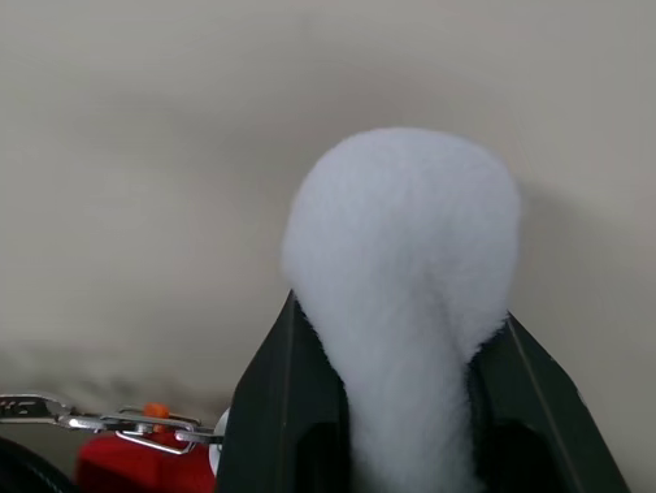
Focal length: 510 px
Does the spot at pixel (48, 355) lie farther from the camera than the spot at pixel (581, 466)?
yep
The spot at pixel (177, 429) — depth?
10.6 cm
From this vantage point, how far off is the spot at pixel (183, 384)?
11.6 cm
What is the Euclidean distance between the spot at pixel (177, 429) and the white fluffy ball at (403, 223)?
7.0 cm
